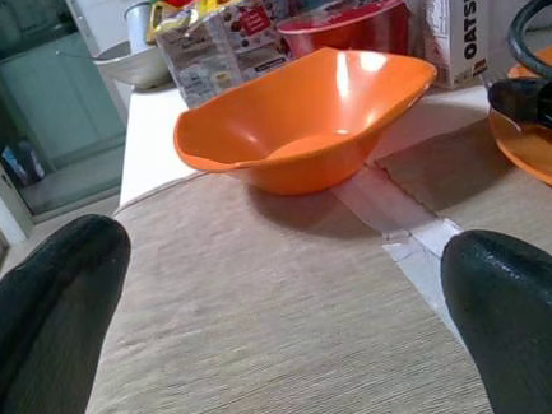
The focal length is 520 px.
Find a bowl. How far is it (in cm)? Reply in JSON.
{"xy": [304, 121], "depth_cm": 45.8}
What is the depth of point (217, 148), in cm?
42.1
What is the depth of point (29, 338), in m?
0.065
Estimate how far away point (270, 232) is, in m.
0.357
